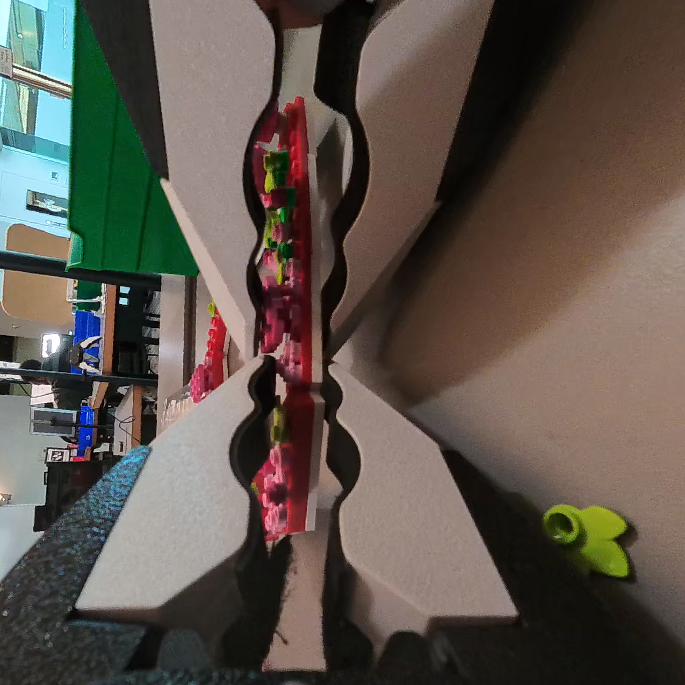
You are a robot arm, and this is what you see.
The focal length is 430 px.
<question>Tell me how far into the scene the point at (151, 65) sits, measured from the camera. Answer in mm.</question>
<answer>95 millimetres</answer>
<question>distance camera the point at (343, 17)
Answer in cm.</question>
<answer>11.7 centimetres</answer>
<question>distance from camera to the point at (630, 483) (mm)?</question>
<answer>81 millimetres</answer>
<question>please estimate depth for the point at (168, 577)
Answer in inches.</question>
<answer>2.4 inches</answer>
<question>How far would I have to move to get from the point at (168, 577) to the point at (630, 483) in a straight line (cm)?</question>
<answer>8.2 centimetres</answer>
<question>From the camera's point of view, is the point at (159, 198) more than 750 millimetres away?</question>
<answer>no</answer>
